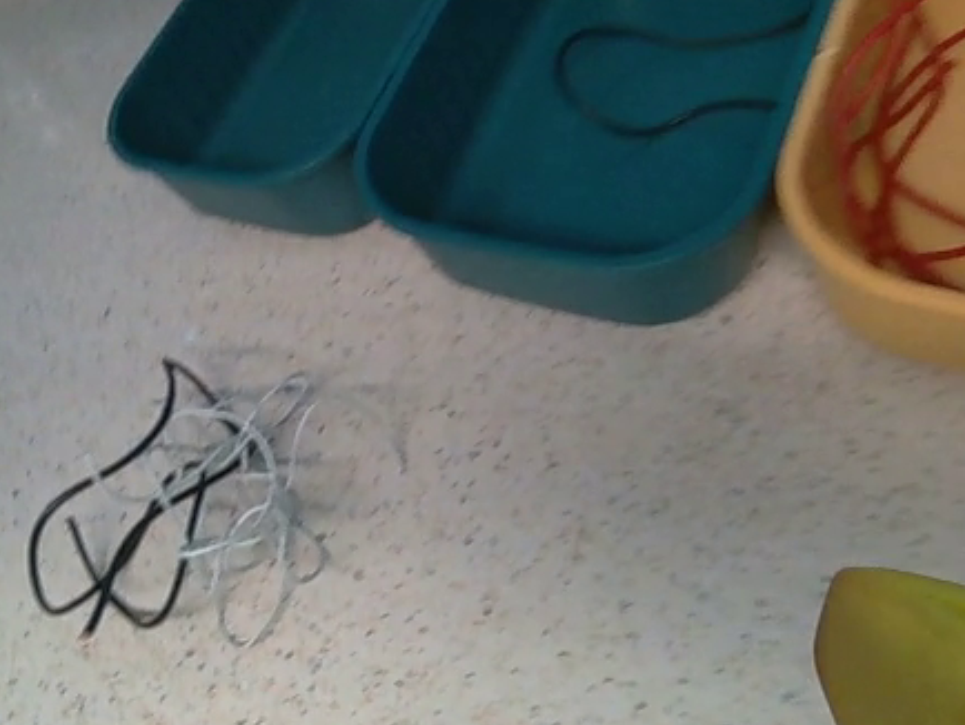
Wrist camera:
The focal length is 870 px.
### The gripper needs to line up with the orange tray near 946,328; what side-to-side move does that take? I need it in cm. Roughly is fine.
Around 17 cm to the right.

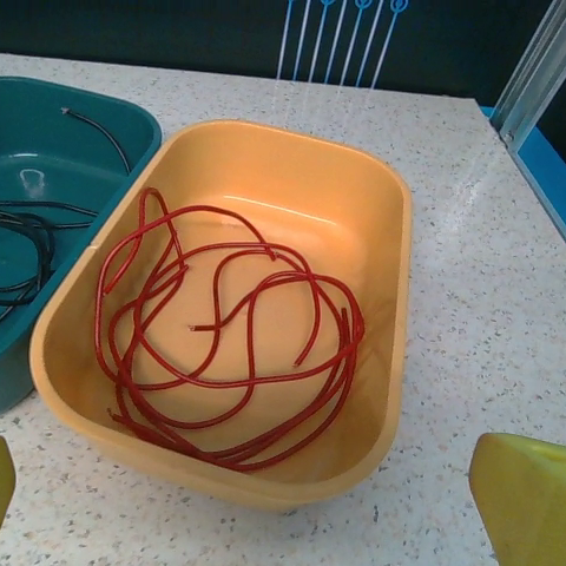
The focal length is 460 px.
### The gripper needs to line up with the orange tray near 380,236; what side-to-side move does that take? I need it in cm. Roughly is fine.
Around 10 cm to the right.

